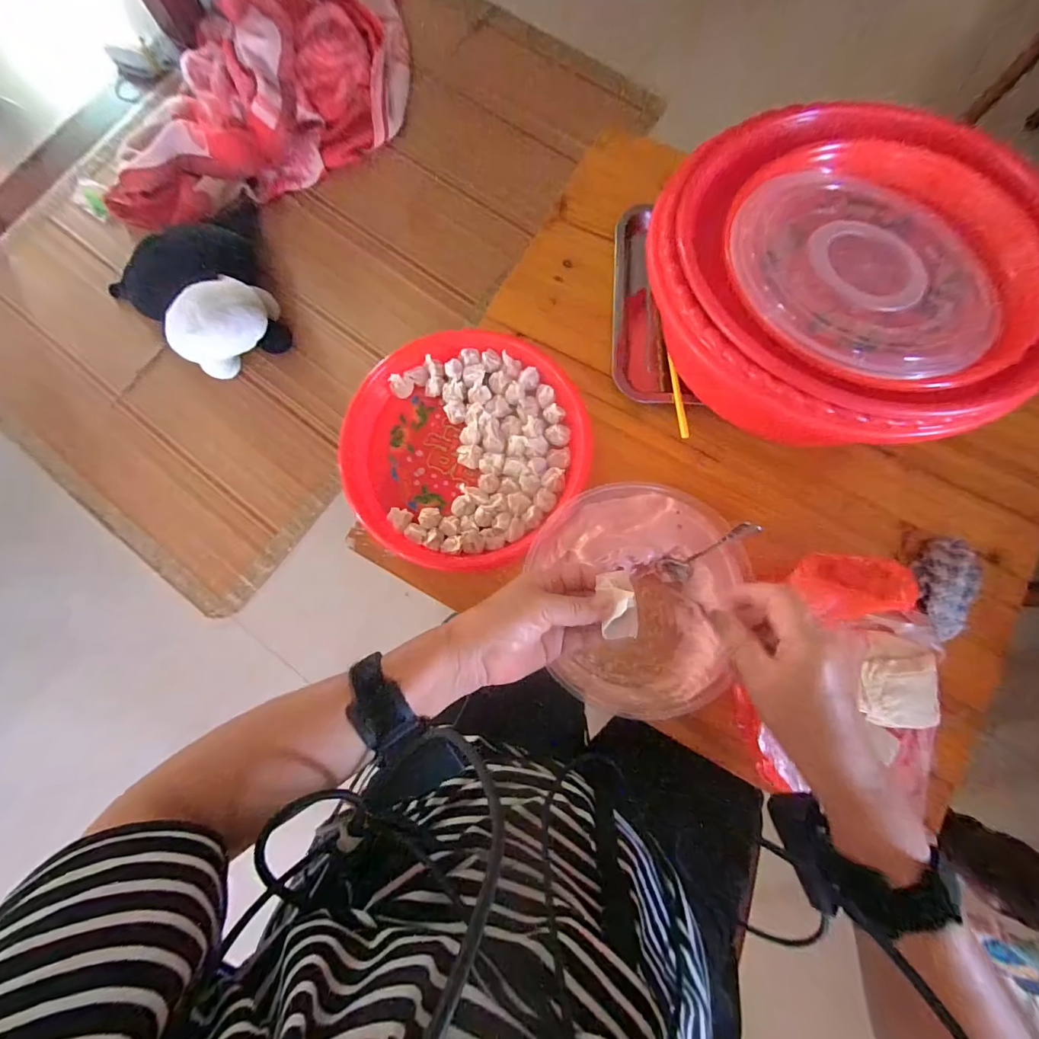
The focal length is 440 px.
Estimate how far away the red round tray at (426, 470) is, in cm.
52.6
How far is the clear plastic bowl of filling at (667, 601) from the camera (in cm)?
47.1
